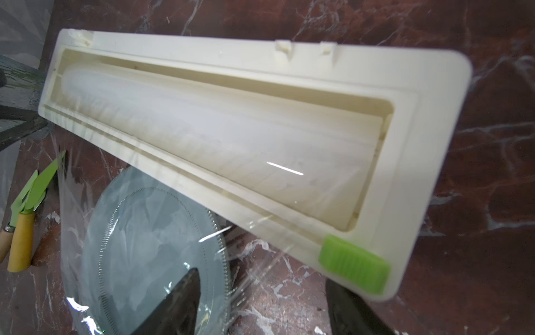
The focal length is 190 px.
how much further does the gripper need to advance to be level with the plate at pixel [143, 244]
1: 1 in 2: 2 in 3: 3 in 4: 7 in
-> 3: 3 in
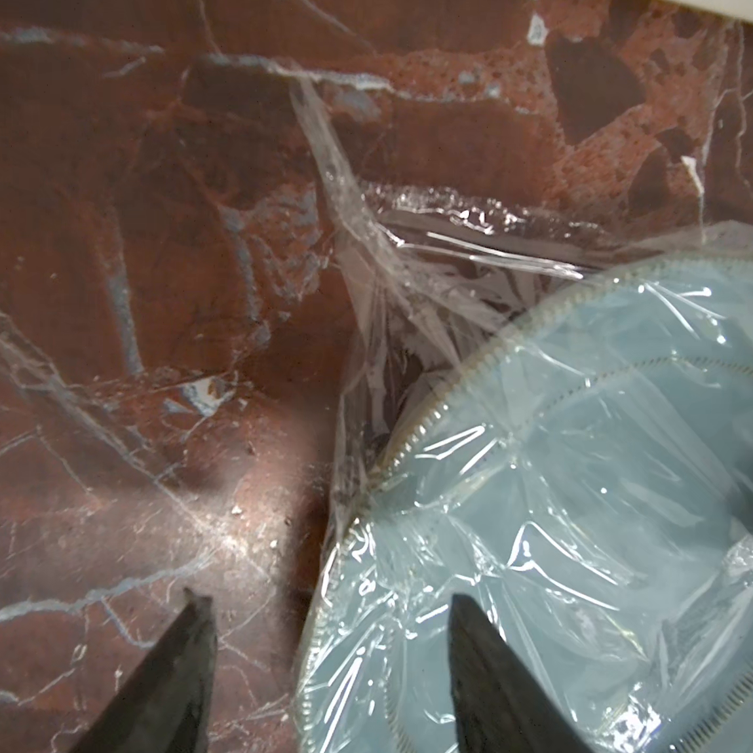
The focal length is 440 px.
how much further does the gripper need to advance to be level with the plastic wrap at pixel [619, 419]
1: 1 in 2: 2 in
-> 2: 2 in
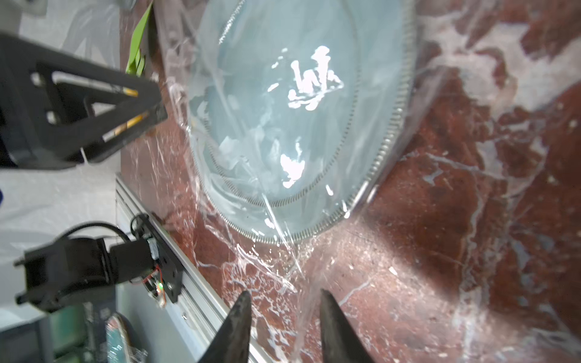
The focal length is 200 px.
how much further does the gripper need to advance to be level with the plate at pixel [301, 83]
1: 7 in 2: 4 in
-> 2: 4 in
